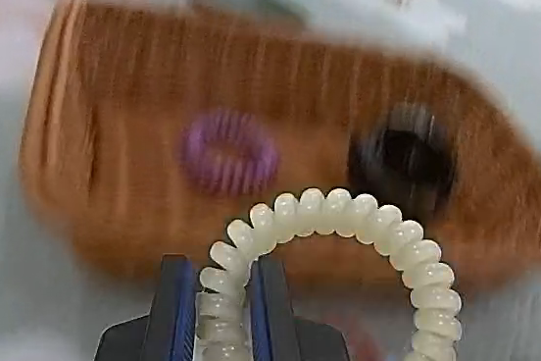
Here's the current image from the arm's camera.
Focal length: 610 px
Comparing the purple coil near (227, 149) with the cream coil near (421, 280), the object at greater depth is the purple coil.
Measured across, the purple coil near (227, 149) comes to 2.0 in.
